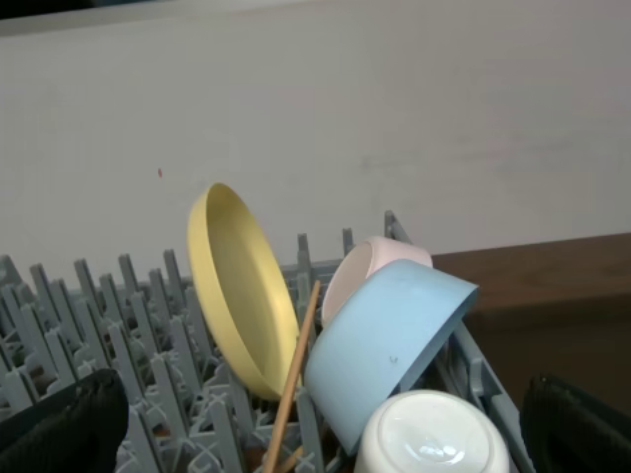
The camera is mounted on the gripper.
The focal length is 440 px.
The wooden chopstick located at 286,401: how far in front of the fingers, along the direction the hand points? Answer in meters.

Roughly 0.143 m ahead of the tips.

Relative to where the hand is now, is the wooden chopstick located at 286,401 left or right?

My answer: left.

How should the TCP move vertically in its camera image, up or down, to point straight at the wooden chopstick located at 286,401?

Nudge it down.

